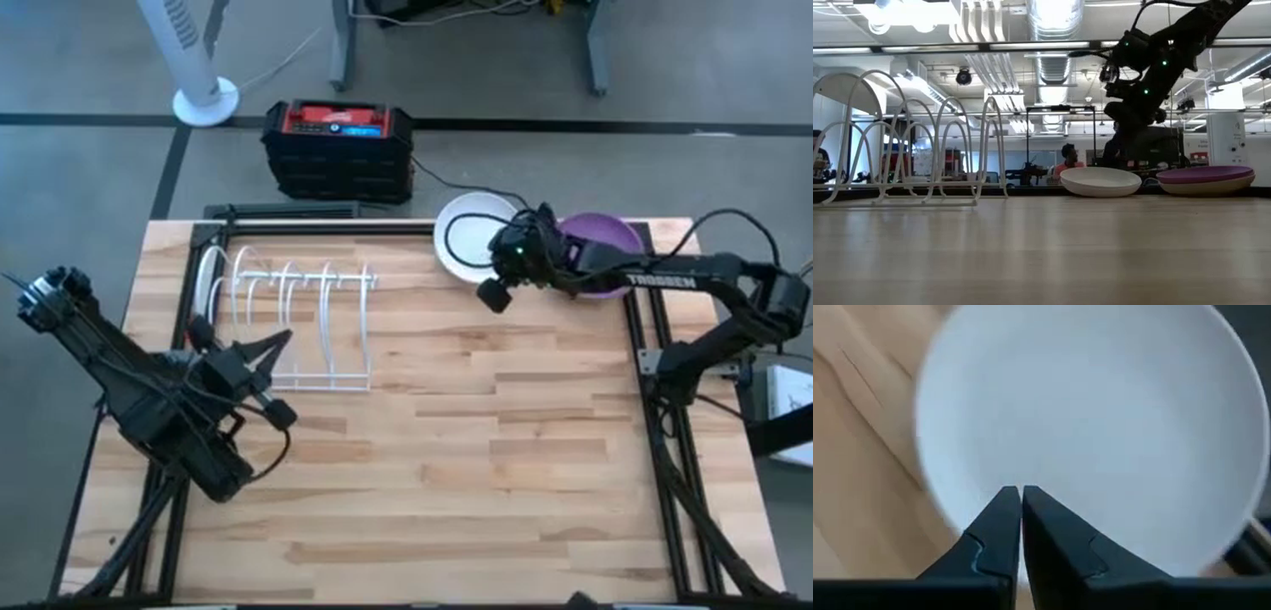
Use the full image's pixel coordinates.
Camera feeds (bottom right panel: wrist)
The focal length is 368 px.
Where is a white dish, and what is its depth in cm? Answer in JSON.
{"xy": [1111, 384], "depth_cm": 23.5}
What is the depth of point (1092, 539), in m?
0.071
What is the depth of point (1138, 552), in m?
0.206
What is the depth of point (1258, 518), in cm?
24.1
